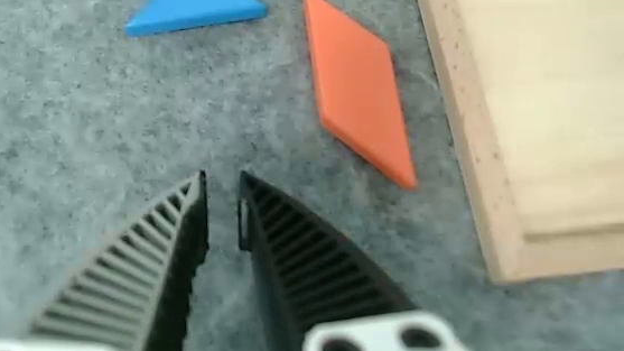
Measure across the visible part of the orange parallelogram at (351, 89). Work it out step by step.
True size ≈ 2.5 cm
Opposite edges: (316, 97), (396, 81)
Size in the image = √((396 − 316)² + (97 − 81)²) = 82 px
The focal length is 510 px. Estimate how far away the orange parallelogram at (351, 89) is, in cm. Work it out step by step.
Distance = focal length × true size / size in the image = 510 × 2.5 / 82 = 15.5 cm
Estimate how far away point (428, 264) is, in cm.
14.3
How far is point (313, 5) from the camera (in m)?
0.162
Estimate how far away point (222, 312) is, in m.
0.139
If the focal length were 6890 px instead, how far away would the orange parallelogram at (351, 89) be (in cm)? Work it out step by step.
Distance = focal length × true size / size in the image = 6890 × 2.5 / 82 = 210.1 cm
